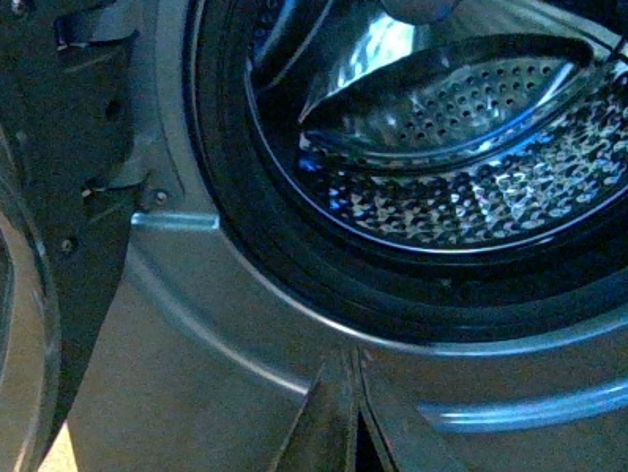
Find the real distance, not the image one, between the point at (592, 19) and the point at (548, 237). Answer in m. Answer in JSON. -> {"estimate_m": 0.400}
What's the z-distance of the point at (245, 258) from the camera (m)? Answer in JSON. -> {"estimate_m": 0.432}
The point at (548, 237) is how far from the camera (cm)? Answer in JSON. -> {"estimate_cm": 51.3}
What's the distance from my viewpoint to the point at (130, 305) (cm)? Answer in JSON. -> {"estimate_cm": 44.1}
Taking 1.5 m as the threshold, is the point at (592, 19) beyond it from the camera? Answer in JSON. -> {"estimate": false}
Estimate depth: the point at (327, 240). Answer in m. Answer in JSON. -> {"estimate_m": 0.480}
